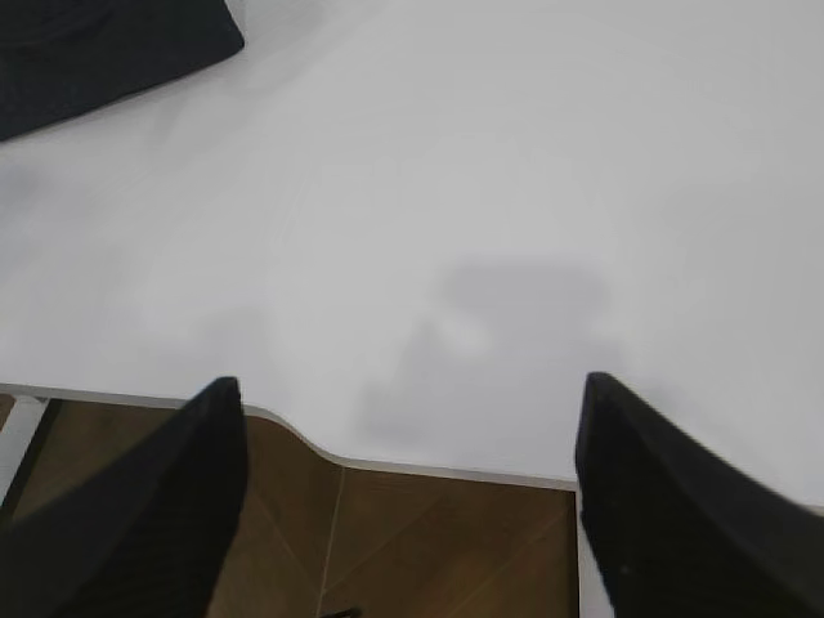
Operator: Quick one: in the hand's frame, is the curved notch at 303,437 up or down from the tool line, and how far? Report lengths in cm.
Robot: 15.2 down
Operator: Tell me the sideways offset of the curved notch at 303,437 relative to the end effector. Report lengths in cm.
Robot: 5.6 to the left
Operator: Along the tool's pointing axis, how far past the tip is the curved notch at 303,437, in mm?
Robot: 191
